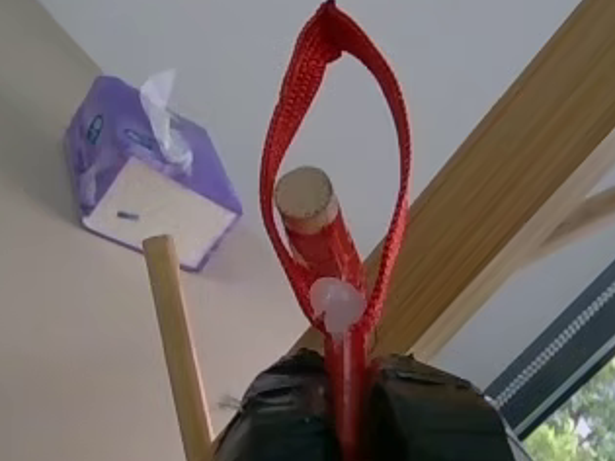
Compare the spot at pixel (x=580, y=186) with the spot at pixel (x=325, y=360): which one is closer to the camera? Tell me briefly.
the spot at pixel (x=325, y=360)

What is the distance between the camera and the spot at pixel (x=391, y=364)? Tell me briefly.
Around 9.1 cm.

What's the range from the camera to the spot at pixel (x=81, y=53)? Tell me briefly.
The depth is 78.3 cm.

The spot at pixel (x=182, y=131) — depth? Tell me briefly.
Depth: 54.9 cm.

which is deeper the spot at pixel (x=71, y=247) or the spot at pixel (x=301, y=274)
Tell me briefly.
The spot at pixel (x=71, y=247) lies farther out.

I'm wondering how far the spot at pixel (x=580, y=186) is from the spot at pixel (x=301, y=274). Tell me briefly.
Roughly 8.0 cm in a straight line.

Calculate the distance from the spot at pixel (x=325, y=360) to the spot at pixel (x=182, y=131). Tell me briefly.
I get 47.5 cm.

